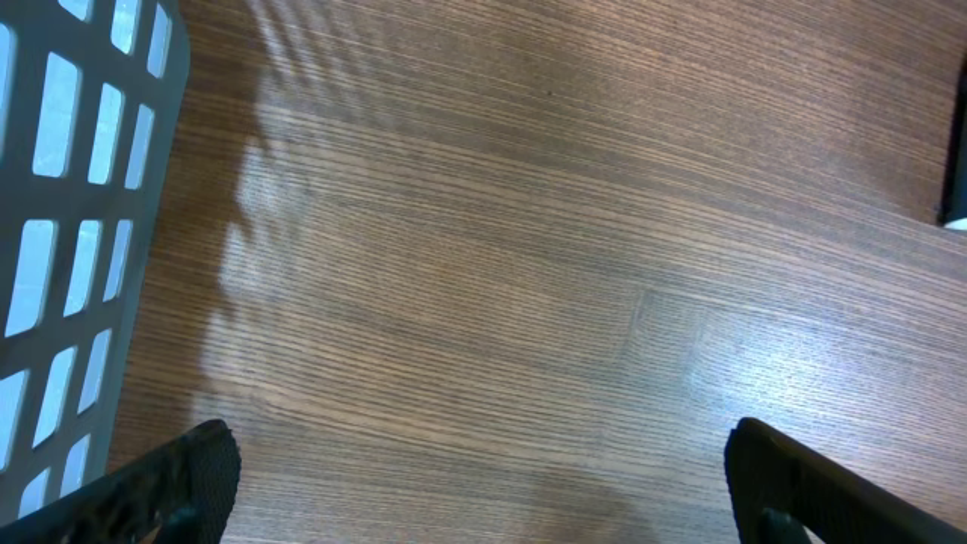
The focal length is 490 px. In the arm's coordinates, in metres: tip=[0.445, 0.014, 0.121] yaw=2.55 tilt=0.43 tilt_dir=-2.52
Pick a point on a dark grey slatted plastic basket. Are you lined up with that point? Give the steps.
Dark grey slatted plastic basket: at (92, 52)
Spot straight below the gripper: (437, 331)
Offset right in the image ≈ -0.099 m
Offset up in the image ≈ 0.090 m
Image right, in the arm's axes = (cos(yaw), sin(yaw)) = (cos(2.55), sin(2.55)) = (-0.830, 0.558)
Image up, in the arm's axes = (-sin(yaw), cos(yaw)) = (-0.558, -0.830)
Move = offset right × image right + offset up × image up = -0.099 × (-0.830, 0.558) + 0.090 × (-0.558, -0.830) = (0.032, -0.130) m
New position = tip + move = (0.445, 0.014) + (0.032, -0.130) = (0.477, -0.116) m
Distance to move = √(0.032² + (-0.130)²) = 0.134 m
Lined up (within 0.02 m)? 0.134 ≥ 0.02, so no
